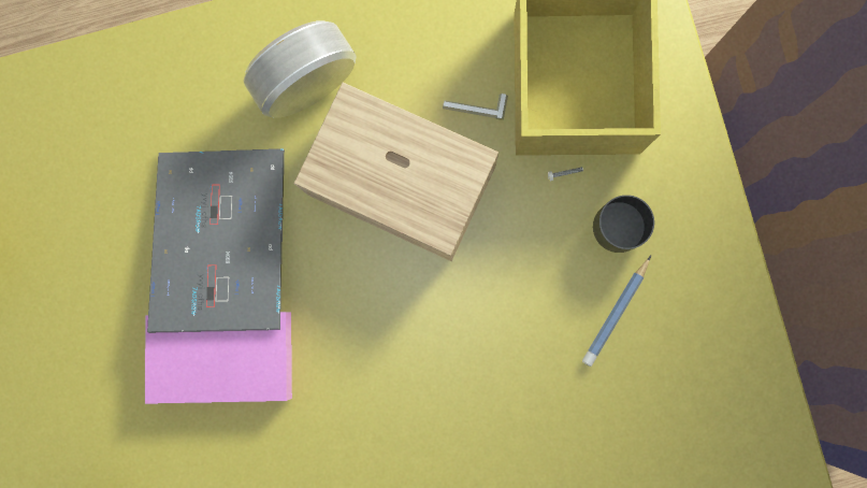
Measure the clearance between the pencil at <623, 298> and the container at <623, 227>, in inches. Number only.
0.5
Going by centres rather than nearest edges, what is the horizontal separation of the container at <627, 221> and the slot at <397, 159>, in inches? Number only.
7.0
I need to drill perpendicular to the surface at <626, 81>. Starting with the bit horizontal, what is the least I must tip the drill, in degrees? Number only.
90
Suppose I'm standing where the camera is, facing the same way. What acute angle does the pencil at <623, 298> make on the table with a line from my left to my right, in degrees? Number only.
59
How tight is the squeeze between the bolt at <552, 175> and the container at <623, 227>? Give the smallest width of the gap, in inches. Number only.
1.3
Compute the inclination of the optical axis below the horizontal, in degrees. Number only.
85
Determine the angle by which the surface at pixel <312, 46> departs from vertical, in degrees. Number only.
67
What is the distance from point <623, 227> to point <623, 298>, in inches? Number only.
2.2
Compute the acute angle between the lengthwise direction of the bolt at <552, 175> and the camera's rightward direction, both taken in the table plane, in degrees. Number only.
12
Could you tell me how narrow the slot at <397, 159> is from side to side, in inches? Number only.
0.3
